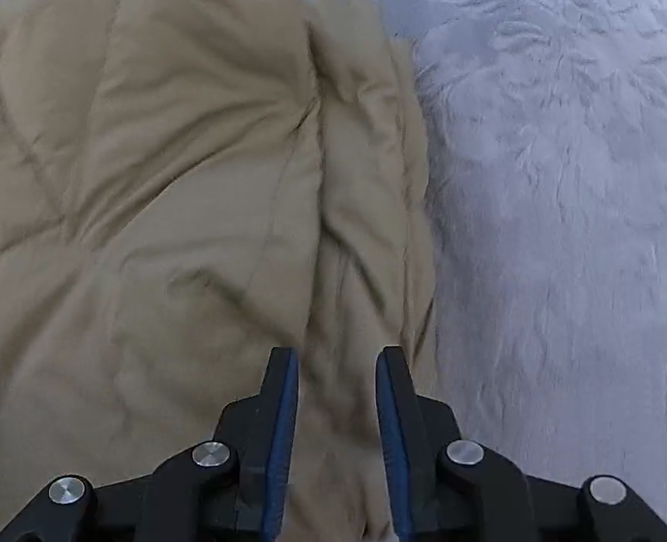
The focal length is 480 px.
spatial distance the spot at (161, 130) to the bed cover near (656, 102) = 0.24 meters
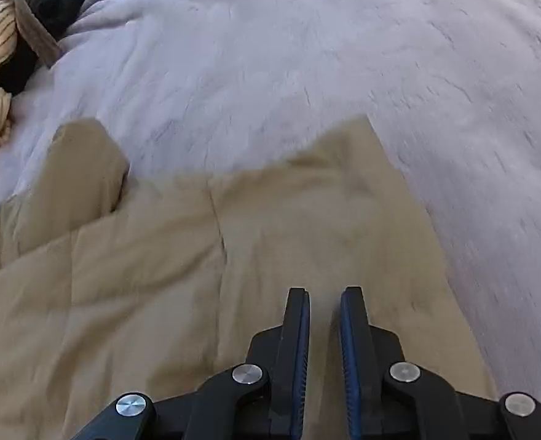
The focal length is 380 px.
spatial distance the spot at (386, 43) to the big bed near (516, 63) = 0.10 meters
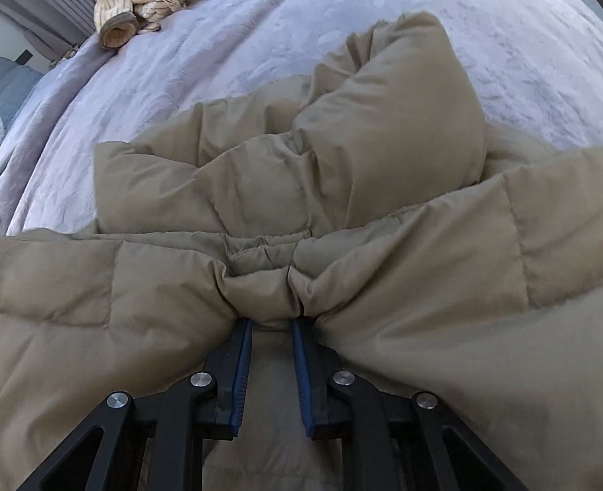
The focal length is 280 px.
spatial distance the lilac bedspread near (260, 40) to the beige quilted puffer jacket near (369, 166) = 0.24 meters
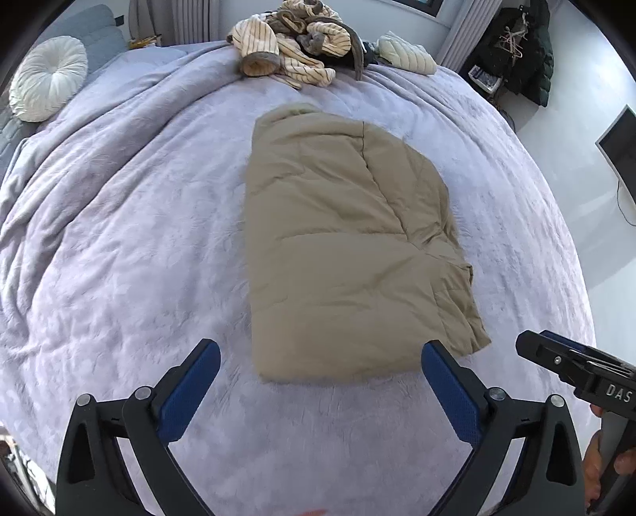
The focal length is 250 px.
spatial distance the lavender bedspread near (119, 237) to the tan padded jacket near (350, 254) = 0.37 meters
